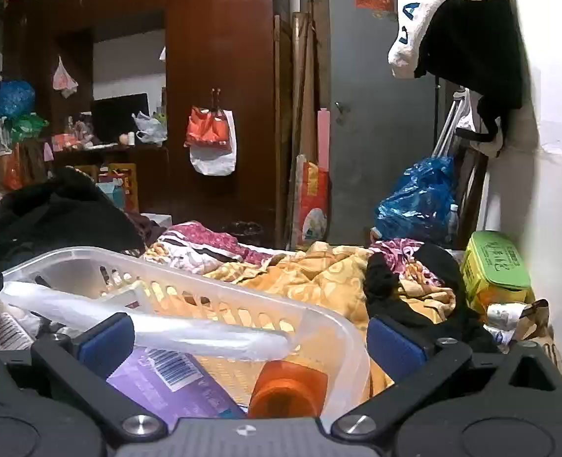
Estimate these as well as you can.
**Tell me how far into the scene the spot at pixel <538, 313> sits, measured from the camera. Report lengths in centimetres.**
73.3

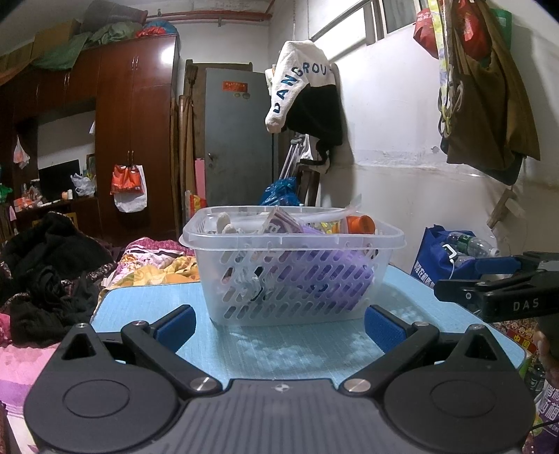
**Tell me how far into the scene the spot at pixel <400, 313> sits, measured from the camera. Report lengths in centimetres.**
36.2

